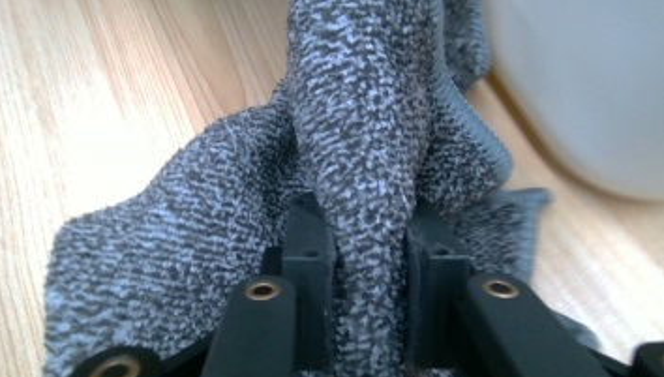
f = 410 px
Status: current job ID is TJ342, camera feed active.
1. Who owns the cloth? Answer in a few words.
I can't tell from the photo.
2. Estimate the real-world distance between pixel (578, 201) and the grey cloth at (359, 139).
3.7 inches
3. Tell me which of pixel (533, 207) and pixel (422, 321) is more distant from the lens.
pixel (533, 207)
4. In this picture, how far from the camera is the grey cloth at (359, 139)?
3.2 inches
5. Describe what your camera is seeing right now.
A speckled grey cloth is bunched up between the two dark jaws of my gripper, above a light wooden surface. Part of a smooth, whitish object with a rounded edge is visible at the upper right.
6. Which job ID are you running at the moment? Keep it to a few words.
Job ID TJ342.
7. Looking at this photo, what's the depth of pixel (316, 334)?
2.9 inches
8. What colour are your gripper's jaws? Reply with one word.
Black
